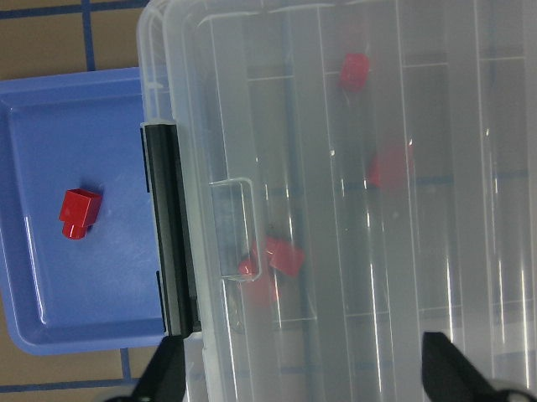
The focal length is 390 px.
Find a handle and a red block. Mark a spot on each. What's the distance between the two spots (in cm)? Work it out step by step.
Handle: at (172, 234), depth ≈ 31.1 cm
Red block: at (78, 213), depth ≈ 45.0 cm
Offset in the image plane ≈ 14.4 cm
Depth offset = 45.0 - 31.1 = 13.9 cm
Total distance = √(offset in the image plane² + depth offset²) = √(14.4² + 13.9²) = 20.0 cm
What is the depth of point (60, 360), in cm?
50.1
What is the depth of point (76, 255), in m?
0.48
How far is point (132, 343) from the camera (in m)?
0.47
